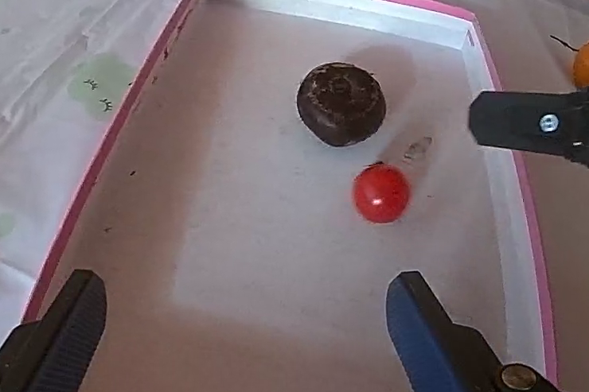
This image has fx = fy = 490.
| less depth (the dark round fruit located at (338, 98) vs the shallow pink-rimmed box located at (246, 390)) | shallow pink-rimmed box |
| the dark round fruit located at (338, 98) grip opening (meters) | 0.043 |
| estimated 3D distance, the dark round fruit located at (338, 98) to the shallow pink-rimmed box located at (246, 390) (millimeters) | 139 |
